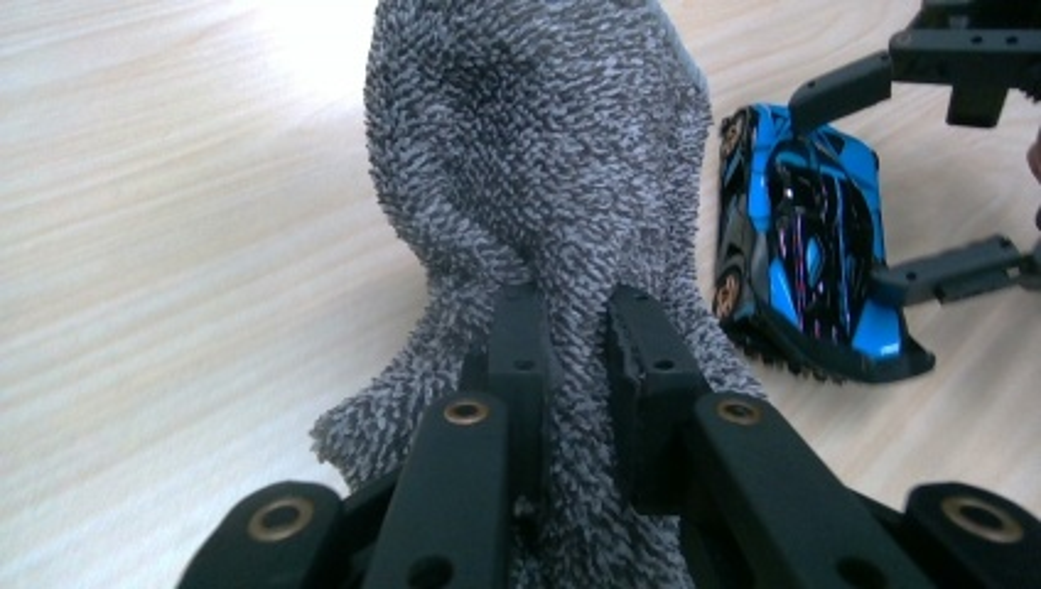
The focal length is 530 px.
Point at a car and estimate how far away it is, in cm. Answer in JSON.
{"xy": [801, 244], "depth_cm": 20.3}
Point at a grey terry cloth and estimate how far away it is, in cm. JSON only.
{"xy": [536, 99], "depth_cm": 8.7}
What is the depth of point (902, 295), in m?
0.18
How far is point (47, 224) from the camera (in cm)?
17.8
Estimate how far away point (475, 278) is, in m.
0.09
